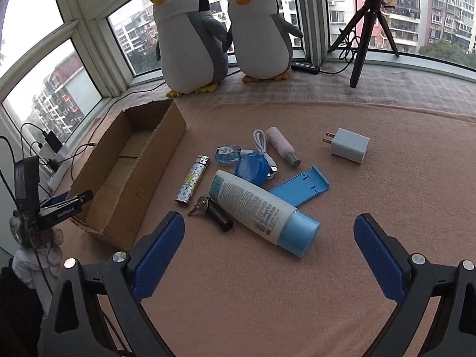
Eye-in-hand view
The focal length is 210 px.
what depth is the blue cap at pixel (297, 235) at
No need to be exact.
19 centimetres
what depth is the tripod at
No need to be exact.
30 centimetres
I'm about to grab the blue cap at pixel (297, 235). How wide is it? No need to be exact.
3 centimetres
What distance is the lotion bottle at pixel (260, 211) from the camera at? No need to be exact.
21 centimetres
